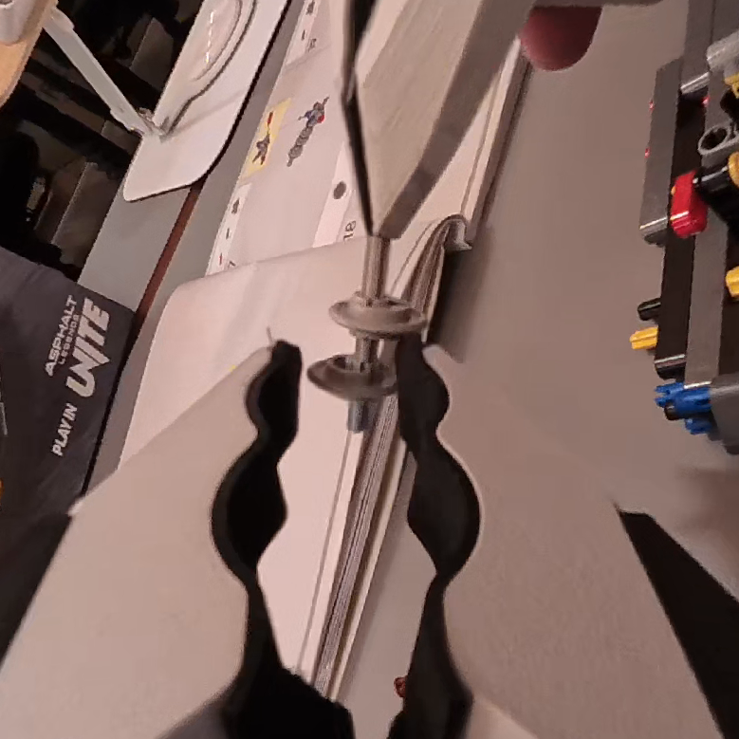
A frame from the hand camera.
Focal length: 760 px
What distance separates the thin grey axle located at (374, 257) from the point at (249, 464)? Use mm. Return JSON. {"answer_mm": 53}
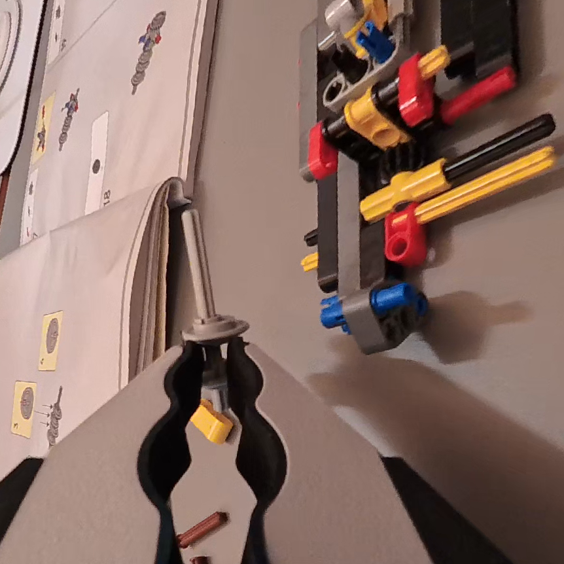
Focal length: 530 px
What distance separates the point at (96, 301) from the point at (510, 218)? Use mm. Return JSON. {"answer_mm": 170}
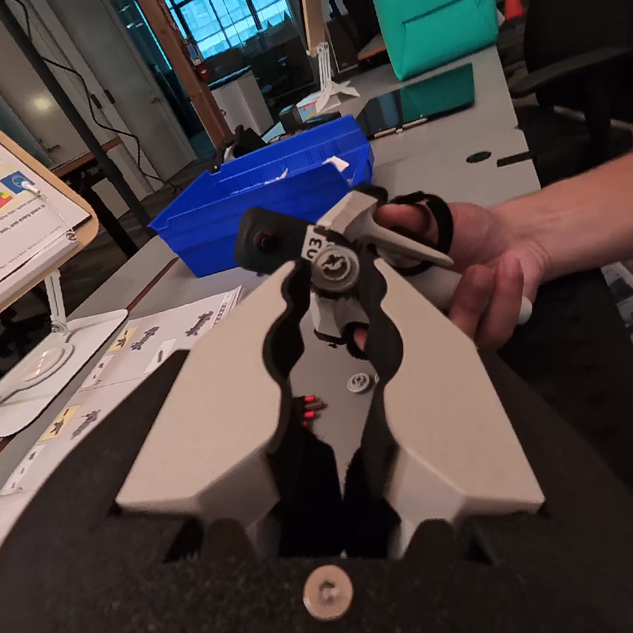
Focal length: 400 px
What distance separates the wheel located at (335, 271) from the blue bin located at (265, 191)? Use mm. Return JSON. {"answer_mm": 397}
